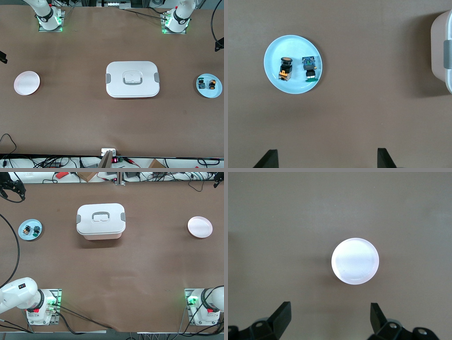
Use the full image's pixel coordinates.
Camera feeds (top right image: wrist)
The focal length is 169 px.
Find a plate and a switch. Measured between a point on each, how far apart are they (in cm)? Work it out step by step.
Plate: at (292, 51), depth ≈ 53.1 cm
Switch: at (285, 68), depth ≈ 51.1 cm
Offset in the image plane ≈ 5.7 cm
Depth offset = 53.1 − 51.1 = 2.0 cm
Distance = √(offset in the image plane² + depth offset²) = √(5.7² + 2.0²) = 6.0 cm
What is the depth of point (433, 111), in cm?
56.8
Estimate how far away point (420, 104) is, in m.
0.563
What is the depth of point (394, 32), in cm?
50.5
